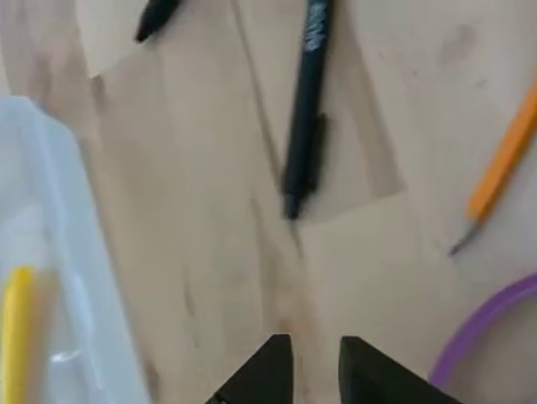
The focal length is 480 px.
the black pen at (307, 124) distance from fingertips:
109 mm
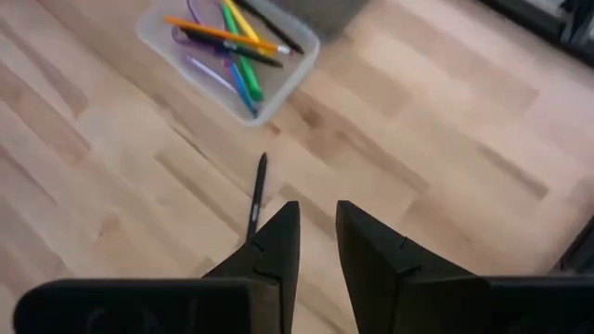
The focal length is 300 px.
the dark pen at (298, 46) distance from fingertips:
325 mm
